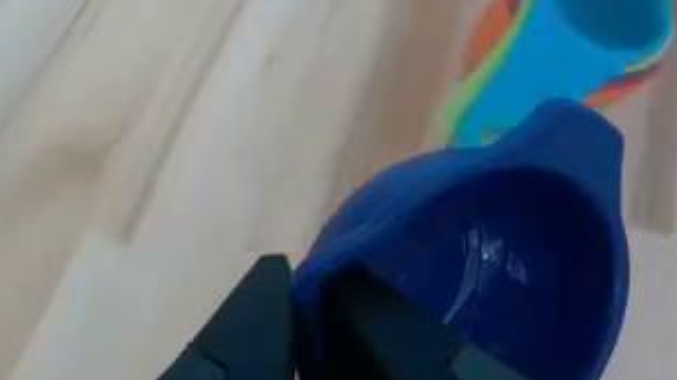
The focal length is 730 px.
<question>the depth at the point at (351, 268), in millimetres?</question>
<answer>100 millimetres</answer>
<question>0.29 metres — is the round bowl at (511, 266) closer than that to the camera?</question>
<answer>yes</answer>
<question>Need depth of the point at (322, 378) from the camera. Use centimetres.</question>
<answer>9.7 centimetres</answer>
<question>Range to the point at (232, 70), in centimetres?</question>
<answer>36.6 centimetres</answer>
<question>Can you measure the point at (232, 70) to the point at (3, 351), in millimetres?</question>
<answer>173 millimetres</answer>
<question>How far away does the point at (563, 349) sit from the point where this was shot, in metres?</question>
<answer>0.130 metres</answer>
